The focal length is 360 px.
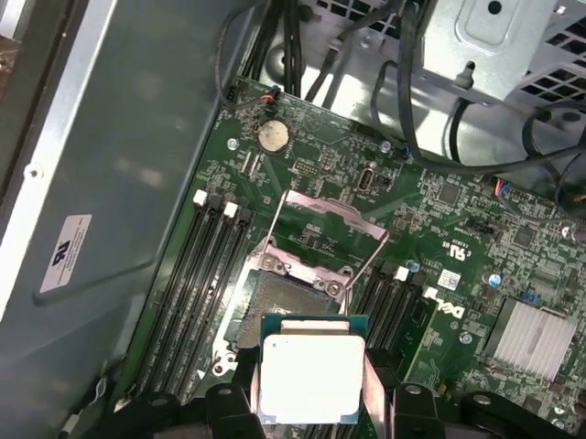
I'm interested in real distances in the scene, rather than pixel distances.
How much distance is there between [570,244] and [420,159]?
4.93 inches

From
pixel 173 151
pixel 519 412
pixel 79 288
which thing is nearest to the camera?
pixel 519 412

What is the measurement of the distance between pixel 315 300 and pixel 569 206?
7.10 inches

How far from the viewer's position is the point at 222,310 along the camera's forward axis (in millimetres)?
247

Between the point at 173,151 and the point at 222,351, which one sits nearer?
the point at 173,151

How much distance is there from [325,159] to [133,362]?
19.3 centimetres

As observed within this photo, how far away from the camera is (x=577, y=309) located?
0.246 meters

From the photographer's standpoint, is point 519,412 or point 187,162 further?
point 187,162

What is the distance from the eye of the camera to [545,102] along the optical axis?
24.7 centimetres

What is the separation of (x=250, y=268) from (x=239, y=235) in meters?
0.024

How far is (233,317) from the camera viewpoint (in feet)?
0.808

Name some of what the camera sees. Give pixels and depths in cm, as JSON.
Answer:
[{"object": "cpu", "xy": [307, 379], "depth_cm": 14.7}, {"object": "open socket", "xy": [291, 306], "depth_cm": 24.4}]

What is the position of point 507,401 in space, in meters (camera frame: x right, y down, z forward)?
(0.059, 0.049, 0.099)

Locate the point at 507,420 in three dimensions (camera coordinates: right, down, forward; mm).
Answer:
(55, 50, 92)

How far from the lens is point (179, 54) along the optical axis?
0.155 metres

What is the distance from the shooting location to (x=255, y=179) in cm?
24.4

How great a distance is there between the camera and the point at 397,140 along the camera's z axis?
24.4 centimetres

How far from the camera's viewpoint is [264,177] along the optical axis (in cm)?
24.4
